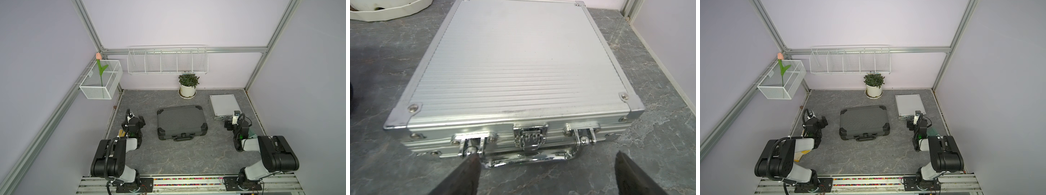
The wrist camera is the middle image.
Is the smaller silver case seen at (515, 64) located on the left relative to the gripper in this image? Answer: yes
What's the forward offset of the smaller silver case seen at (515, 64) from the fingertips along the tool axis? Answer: 8.6 centimetres
